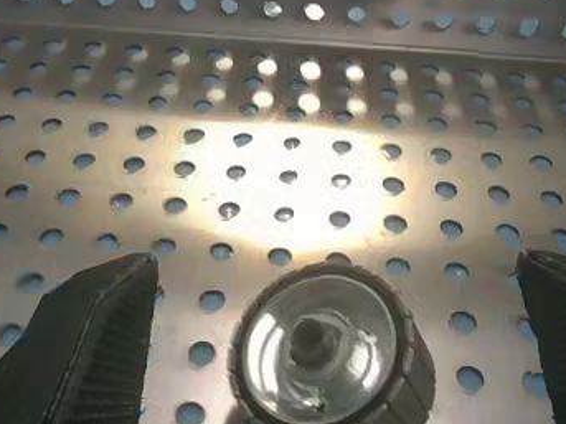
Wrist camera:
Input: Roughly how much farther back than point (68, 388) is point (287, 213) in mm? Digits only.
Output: 113
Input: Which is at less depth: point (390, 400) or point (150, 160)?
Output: point (390, 400)
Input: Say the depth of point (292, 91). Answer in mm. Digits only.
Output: 216
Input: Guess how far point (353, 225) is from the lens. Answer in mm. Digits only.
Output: 177
